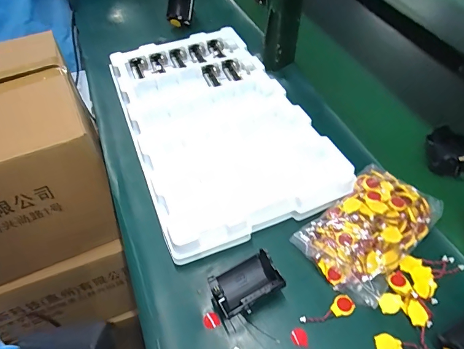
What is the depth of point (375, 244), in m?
0.402
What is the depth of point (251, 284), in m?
0.358
